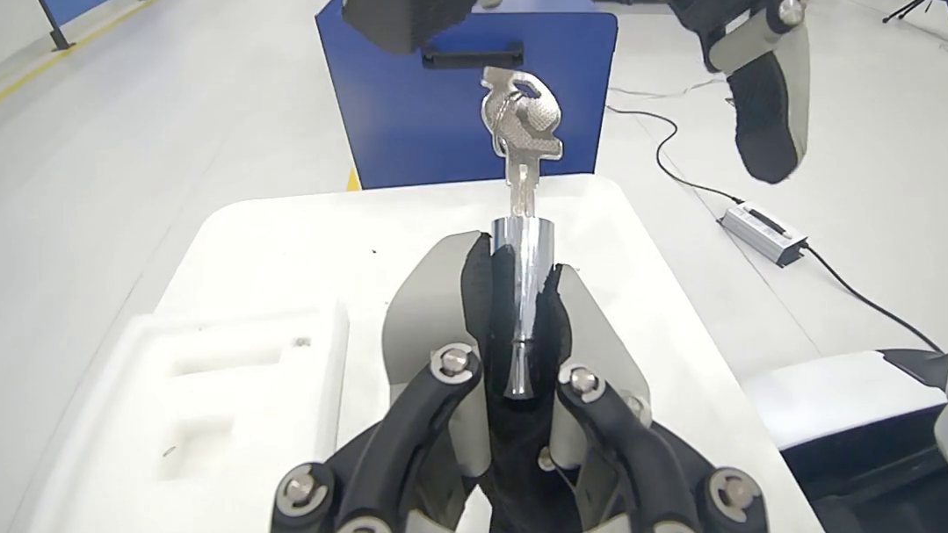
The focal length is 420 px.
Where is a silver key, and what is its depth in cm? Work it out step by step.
Pixel: (519, 110)
Opposite edges: (494, 146), (555, 127)
Span in the image = √((555 − 494)² + (146 − 127)²) = 64 px
Real span ≈ 2.1 cm
Depth = focal length × real span ÷ span in the image = 420 × 2.1 ÷ 64 = 13.8 cm
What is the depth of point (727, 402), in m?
0.390
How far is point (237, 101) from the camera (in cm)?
217.5
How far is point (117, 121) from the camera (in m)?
2.024
